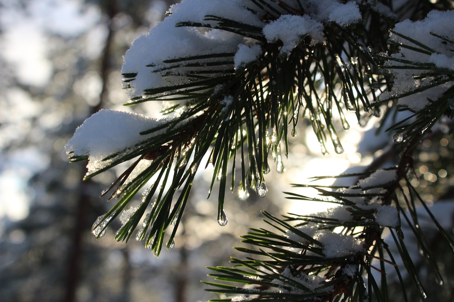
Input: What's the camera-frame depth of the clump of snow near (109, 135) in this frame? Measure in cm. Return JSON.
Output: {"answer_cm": 19.8}
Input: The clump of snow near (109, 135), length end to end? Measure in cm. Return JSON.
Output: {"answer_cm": 5.5}
